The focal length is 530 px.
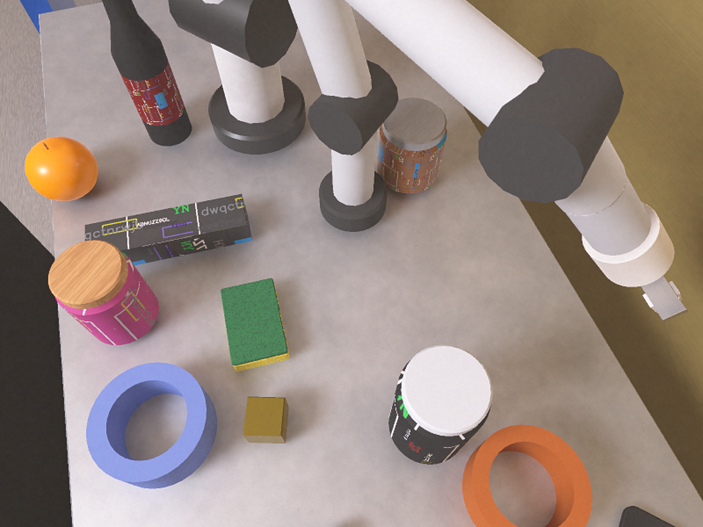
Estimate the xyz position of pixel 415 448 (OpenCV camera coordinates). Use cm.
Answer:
(5.8, 16.8, 48.0)

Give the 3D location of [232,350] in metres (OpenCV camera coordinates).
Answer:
(-0.127, 0.092, 0.563)

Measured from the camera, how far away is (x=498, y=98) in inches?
12.70

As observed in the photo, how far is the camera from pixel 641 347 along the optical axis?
0.78 m

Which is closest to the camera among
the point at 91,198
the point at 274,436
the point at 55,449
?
the point at 274,436

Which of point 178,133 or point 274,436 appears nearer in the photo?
point 274,436

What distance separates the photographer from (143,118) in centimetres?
69.8

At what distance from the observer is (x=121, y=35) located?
596 millimetres

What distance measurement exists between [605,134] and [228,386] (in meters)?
0.43

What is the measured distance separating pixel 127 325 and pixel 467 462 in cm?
37.8

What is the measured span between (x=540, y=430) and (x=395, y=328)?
185mm

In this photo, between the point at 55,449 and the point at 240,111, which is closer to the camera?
the point at 240,111

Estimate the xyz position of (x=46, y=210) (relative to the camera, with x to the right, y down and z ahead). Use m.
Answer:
(-0.864, -0.150, 1.497)

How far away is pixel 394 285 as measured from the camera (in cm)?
63.0

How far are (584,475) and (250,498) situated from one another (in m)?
0.31

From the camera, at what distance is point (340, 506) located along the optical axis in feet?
1.68

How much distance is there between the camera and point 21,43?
1.85 m

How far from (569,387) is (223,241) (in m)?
0.43

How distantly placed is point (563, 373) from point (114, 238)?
531 mm

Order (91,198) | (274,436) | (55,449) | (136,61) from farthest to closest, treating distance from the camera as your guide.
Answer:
(55,449)
(91,198)
(136,61)
(274,436)

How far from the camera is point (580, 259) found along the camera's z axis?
865mm

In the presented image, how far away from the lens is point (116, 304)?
1.712 ft

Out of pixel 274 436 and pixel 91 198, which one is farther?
pixel 91 198
